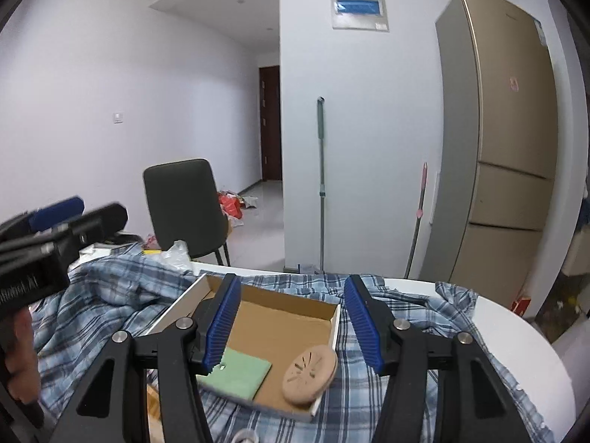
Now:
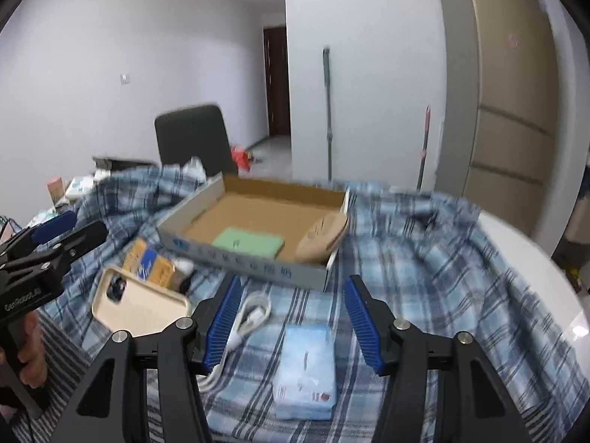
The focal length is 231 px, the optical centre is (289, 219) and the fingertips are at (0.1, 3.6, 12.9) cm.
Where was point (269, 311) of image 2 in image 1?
out of view
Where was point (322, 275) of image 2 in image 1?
[307, 416]
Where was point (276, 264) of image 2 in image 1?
[263, 405]
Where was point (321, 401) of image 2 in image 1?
out of view
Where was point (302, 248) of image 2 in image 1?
[289, 383]
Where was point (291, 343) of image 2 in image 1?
out of view
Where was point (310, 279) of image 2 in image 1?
[296, 416]
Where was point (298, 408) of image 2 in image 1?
out of view
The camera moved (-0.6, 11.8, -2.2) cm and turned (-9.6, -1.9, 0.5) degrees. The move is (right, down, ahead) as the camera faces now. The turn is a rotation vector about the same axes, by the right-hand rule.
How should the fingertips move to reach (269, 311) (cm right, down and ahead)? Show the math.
In image 1: out of view, so can't triangulate
Depth ≈ 21.8 cm
Right of the camera ≈ -2.1 cm
Down from the camera ≈ 9.2 cm
Offset = (right, down, depth) - fingertips = (-2.1, 9.2, 21.8) - (0.1, 3.6, 12.9) = (-2.2, 5.6, 8.9) cm
Is that point where the fingertips would close? no
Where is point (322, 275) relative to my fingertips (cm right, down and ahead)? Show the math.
In image 1: (307, 416)
Lens distortion: too large to triangulate
Depth ≈ 23.0 cm
Right of the camera ≈ 3.4 cm
Down from the camera ≈ 5.8 cm
Offset = (right, down, depth) - fingertips = (3.4, 5.8, 23.0) - (0.1, 3.6, 12.9) = (3.3, 2.2, 10.1) cm
Is that point where the fingertips would close? no
